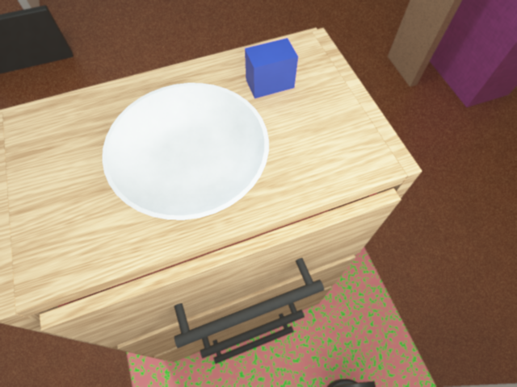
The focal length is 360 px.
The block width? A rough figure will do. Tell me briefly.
Roughly 5 cm.
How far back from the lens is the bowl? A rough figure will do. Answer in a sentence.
That's 30 cm.
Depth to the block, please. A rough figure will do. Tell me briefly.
Roughly 31 cm from the viewpoint.
